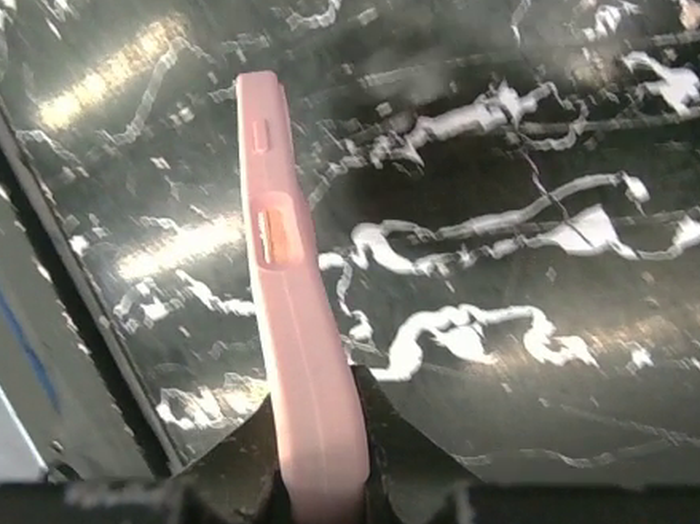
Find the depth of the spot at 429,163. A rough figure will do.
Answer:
22 cm.
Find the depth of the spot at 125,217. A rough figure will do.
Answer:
30 cm.
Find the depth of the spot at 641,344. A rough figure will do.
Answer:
20 cm.
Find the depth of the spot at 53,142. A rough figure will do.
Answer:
31 cm.
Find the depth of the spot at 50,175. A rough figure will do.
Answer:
32 cm.
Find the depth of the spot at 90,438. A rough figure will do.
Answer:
40 cm.
